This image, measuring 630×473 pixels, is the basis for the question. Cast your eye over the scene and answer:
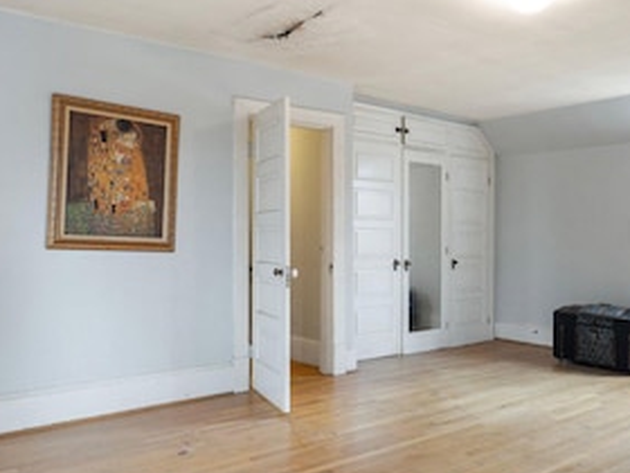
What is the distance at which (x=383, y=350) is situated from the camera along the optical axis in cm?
624

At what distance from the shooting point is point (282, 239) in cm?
427

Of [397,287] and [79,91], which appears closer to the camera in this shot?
[79,91]

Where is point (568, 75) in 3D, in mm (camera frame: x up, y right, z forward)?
(1360, 2151, 4855)

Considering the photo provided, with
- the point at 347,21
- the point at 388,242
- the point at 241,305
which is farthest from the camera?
the point at 388,242

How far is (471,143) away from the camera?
698 centimetres

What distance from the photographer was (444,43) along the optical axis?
4236 mm

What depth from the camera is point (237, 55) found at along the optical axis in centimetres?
478

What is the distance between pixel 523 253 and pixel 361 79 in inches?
120

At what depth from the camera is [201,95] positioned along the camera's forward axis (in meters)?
4.75

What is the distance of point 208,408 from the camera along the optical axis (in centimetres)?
450

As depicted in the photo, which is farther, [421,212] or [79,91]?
[421,212]

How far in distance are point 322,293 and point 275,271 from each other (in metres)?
1.33

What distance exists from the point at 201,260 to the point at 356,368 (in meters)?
1.87

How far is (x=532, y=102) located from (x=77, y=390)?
4674mm

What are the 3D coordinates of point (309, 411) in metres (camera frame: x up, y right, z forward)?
(-1.24, 0.00, 4.41)

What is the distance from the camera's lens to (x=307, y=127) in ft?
17.6

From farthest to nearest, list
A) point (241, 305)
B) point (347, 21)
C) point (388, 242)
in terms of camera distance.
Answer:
point (388, 242) > point (241, 305) > point (347, 21)

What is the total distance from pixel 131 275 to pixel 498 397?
286 cm

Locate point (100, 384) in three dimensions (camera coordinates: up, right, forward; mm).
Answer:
(-981, -1383, 4377)

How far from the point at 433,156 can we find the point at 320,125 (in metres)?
1.79

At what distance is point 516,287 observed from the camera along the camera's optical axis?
23.1 feet

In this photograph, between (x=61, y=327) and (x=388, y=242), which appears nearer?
(x=61, y=327)
